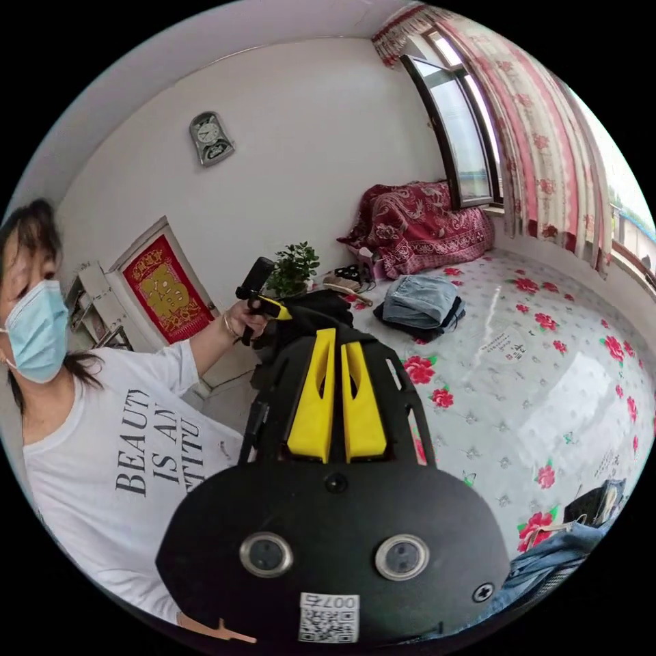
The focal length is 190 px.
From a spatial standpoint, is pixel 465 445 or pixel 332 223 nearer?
pixel 465 445

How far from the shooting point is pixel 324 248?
1690 mm

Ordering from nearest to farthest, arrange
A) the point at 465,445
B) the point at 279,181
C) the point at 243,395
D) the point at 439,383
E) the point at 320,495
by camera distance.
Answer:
the point at 320,495 < the point at 465,445 < the point at 439,383 < the point at 279,181 < the point at 243,395

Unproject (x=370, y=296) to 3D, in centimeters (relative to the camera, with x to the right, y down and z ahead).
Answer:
(30.2, -27.4, 133.2)

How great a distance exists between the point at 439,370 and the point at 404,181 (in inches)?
72.26

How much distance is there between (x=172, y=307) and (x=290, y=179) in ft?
5.84

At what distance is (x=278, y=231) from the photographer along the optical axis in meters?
1.51

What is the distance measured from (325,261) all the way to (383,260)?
603 millimetres

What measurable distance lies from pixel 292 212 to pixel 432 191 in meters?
1.25

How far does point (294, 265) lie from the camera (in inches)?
51.27

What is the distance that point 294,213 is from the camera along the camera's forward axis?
145.7 cm

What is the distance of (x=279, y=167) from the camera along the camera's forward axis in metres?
1.19

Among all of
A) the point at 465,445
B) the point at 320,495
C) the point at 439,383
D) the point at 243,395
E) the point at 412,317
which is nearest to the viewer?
the point at 320,495

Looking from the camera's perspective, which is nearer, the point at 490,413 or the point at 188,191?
the point at 490,413

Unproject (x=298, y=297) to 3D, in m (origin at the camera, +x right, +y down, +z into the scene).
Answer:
(-0.183, -0.230, 1.166)

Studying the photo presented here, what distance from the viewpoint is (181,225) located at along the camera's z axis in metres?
1.22

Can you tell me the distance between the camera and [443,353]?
2.520 feet

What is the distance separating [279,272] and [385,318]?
0.79 meters

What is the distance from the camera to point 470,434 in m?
0.47

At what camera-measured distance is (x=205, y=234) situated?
134.3 centimetres

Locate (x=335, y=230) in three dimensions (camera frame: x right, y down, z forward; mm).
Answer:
(75, -962, 1624)

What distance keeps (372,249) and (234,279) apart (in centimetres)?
128.3

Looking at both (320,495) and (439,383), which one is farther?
(439,383)
